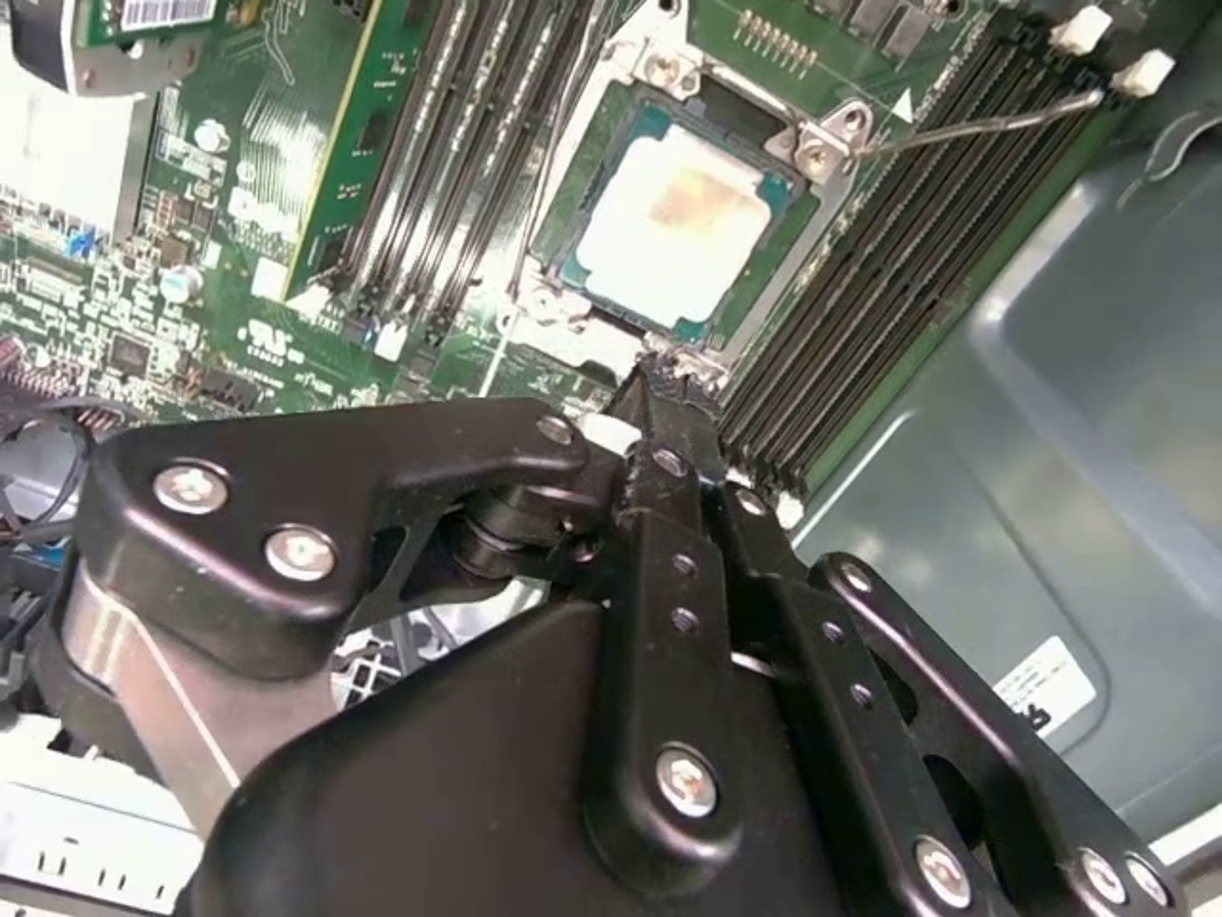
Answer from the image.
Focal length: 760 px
Could a parallel gripper set to 7 centimetres close around the cpu near (673,228)? Return a boolean. true
Need depth of the cpu near (673,228) from the camera. A rough figure will do. Say it as you would aloud. twenty centimetres
What is the direct line distance between the cpu near (673,228) and the thin silver locking lever near (974,125)? A rough figure will do. Say it as you would aloud. eight centimetres
